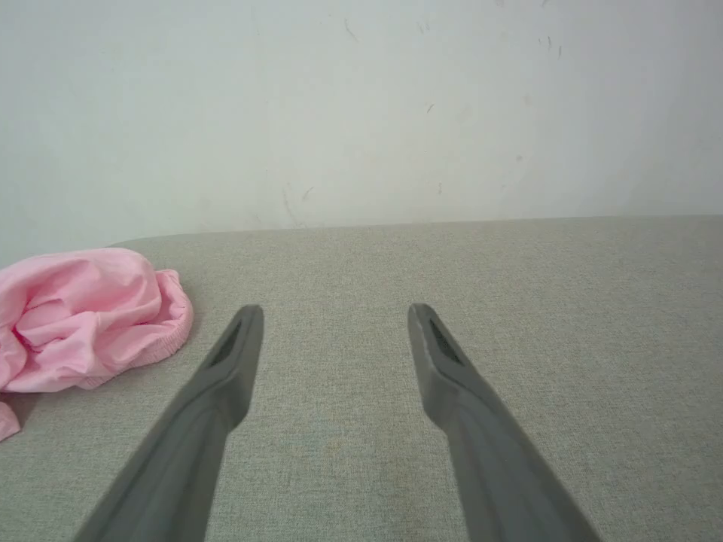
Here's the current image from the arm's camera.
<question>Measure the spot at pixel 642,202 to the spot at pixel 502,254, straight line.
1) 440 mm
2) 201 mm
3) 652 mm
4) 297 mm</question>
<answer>1) 440 mm</answer>
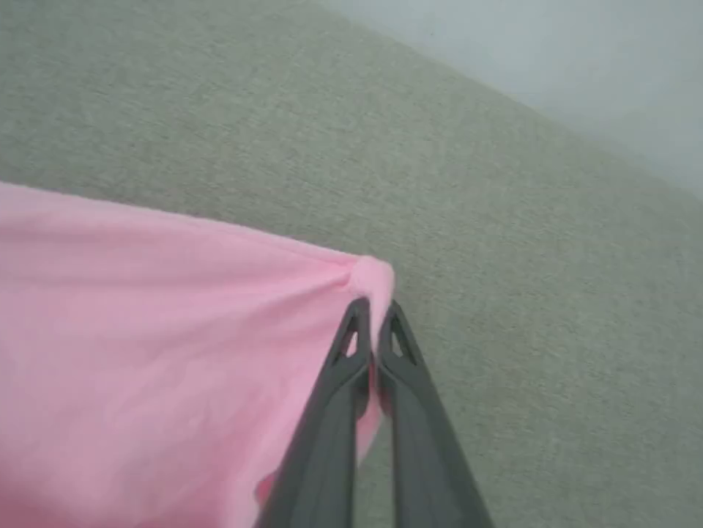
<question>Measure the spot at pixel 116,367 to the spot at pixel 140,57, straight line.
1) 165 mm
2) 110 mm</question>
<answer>1) 165 mm</answer>
